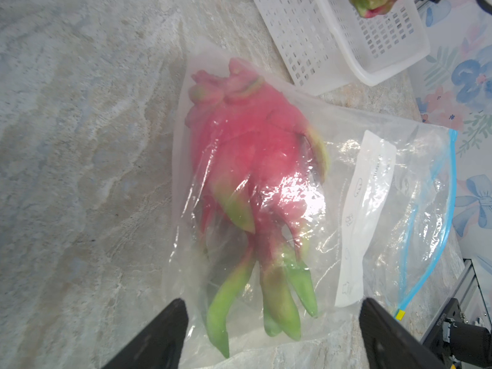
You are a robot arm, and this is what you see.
which way in the cam pic up or down so the jaws face the dragon fruit near (257, 143)
Up

How far to the side of the end effector does the dragon fruit near (257, 143) lie? Use centimetres.
1 centimeter left

Which direction and how far sideways to align the fingertips with the bag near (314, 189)? Use centimetres.
3 centimeters right

Distance the end effector must still advance to come level with the dragon fruit near (257, 143)? Use centimetres.
Approx. 7 centimeters

How far does the bag lie from the point of view of this shot? Use centimetres.
Approx. 15 centimeters

